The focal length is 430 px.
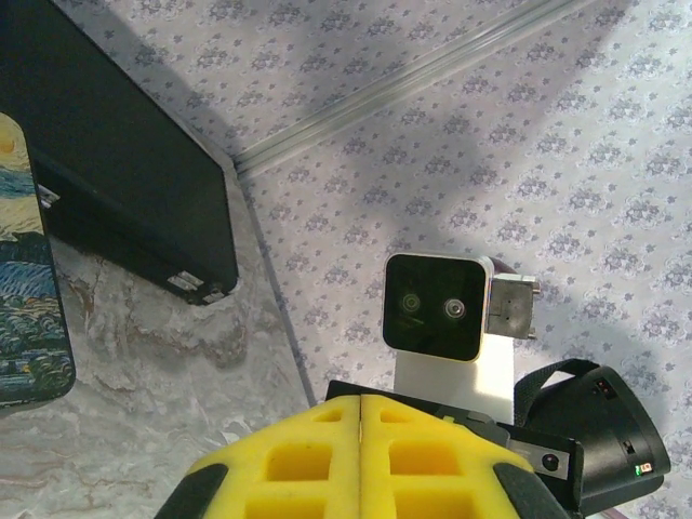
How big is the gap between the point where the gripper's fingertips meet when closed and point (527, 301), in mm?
102

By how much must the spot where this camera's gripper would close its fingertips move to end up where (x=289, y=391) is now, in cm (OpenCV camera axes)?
(-9.5, 16.3, 54.5)

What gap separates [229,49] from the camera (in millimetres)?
650

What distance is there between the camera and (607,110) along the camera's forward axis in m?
0.737

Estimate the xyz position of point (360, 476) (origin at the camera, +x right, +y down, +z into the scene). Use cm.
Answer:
(0.1, 3.1, 6.0)

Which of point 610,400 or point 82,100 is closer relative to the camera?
point 610,400

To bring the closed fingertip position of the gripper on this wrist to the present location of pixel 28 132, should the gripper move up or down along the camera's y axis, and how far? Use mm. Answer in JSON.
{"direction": "up", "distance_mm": 124}

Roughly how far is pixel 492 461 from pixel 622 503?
0.754 feet

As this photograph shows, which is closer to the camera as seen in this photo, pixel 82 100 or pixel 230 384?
pixel 82 100

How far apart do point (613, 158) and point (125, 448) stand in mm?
804

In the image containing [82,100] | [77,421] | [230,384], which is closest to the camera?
[77,421]

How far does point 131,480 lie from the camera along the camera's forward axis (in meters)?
0.328

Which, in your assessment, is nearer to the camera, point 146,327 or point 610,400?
point 610,400

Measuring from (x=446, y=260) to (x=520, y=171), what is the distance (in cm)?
66.3

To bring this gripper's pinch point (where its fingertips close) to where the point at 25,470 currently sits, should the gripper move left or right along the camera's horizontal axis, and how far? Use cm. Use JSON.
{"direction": "left", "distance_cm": 20.5}

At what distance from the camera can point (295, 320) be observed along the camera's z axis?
820 mm

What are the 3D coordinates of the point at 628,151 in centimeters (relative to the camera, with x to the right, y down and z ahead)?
(47.1, -18.4, 71.3)

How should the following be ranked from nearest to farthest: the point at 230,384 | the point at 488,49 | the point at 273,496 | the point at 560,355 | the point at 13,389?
the point at 273,496 < the point at 13,389 < the point at 230,384 < the point at 560,355 < the point at 488,49

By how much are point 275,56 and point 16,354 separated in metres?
0.624

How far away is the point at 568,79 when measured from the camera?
765mm

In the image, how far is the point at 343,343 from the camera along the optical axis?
78.5 cm

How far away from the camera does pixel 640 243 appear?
2.230 ft

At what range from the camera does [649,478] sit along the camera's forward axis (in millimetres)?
208

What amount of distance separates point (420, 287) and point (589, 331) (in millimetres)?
619

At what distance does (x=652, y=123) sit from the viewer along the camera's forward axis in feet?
2.337

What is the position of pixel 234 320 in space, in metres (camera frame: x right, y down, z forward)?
(-0.160, 0.083, 0.580)

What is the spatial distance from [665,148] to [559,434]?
2.296 feet
